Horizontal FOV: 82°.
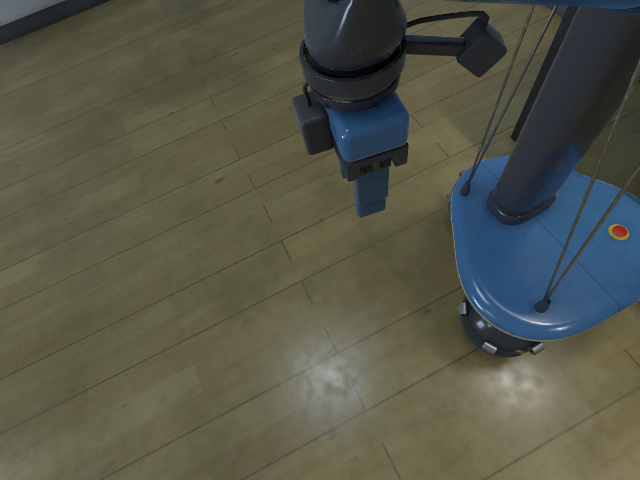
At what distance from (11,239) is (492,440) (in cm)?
200.1

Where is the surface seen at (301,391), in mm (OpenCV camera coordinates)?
(-58, 474, 1157)

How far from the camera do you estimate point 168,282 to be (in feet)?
4.615

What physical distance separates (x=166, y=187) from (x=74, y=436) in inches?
38.47

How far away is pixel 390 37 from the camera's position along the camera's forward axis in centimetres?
20.3

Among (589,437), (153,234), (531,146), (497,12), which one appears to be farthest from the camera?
(497,12)

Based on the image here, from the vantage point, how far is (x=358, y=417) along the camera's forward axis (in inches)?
43.35

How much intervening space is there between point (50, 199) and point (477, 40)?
1.982 metres

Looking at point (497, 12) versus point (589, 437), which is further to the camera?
point (497, 12)

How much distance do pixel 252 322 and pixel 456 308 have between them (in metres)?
0.688

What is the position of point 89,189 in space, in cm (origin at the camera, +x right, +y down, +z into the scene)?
(-105.5, -23.1, 169.2)

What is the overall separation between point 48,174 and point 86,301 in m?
0.774

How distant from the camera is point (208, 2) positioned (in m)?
2.298

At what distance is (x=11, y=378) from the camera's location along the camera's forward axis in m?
1.314

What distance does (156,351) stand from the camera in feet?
4.216

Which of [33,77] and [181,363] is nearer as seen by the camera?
[181,363]

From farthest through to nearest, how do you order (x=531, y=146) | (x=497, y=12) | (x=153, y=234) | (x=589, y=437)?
(x=497, y=12) → (x=153, y=234) → (x=589, y=437) → (x=531, y=146)

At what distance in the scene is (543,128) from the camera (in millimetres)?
751

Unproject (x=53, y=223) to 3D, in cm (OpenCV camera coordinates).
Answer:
(-117.2, -7.3, 162.7)

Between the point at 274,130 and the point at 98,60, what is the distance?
4.286ft

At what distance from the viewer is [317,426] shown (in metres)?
1.105

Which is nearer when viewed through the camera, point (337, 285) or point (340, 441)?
point (340, 441)

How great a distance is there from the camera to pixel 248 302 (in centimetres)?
132.3
